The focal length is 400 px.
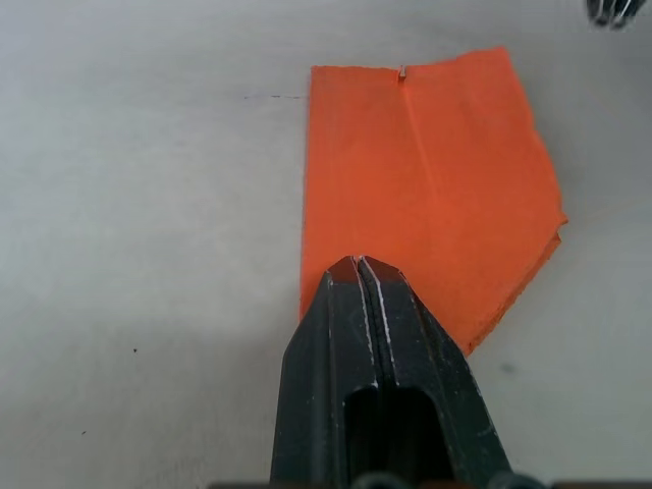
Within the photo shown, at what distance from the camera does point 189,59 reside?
151 millimetres

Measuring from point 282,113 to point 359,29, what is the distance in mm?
63

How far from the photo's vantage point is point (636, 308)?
99mm

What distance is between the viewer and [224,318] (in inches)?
3.73

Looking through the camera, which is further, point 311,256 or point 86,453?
point 311,256

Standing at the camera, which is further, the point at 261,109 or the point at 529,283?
the point at 261,109

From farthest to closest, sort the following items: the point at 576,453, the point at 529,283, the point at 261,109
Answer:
1. the point at 261,109
2. the point at 529,283
3. the point at 576,453

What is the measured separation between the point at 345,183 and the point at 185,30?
10.3 cm

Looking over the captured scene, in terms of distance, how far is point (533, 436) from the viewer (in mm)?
83

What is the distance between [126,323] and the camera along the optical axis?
0.09m

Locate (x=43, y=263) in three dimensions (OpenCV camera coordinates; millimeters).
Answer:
(-73, 5, 102)

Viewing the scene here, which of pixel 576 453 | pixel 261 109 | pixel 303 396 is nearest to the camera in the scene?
pixel 303 396

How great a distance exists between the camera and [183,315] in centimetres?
9.5

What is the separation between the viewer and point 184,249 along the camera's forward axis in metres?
0.10

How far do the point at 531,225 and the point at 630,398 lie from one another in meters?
0.05

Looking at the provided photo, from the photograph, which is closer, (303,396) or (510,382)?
(303,396)

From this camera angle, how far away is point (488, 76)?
14.2 cm

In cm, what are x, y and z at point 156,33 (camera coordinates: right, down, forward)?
(-6.9, -8.5, 16.1)

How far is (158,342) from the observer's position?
0.298 feet

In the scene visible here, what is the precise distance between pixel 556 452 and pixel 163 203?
0.371 ft

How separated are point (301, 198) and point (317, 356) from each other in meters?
0.06

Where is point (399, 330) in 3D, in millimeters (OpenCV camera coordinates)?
(12, 14, 66)

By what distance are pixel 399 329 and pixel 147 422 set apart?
56mm
